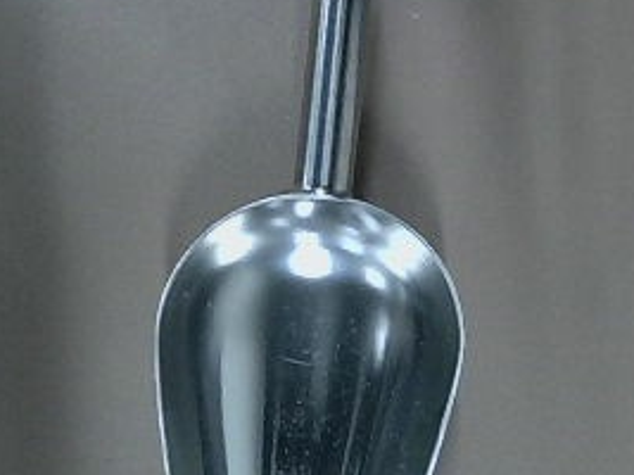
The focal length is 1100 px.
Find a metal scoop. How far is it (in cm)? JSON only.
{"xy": [309, 343], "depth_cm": 35.5}
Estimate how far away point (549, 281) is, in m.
0.391
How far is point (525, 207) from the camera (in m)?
0.392
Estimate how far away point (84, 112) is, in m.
0.385
